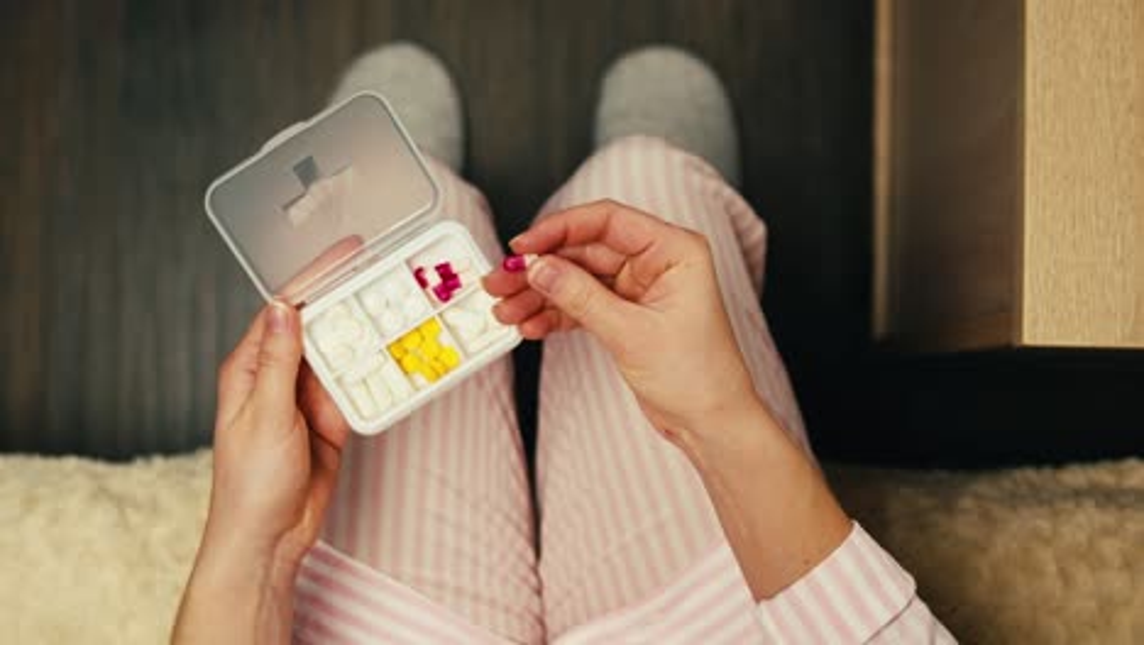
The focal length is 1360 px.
the white pill box near (363, 260) real-world length (cm): 15.0
width of the transparent plastic lid (cm): 10.3
the white pill box near (363, 260) grip opening (cm): 9.5
